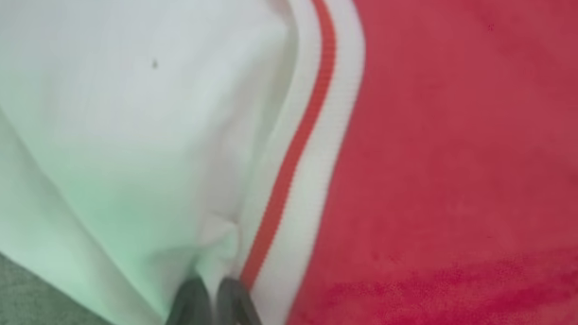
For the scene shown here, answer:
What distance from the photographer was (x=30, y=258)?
0.09 meters

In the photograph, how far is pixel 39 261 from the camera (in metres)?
0.09

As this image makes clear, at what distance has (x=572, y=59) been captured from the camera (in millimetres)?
140

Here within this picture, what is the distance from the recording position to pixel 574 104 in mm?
139
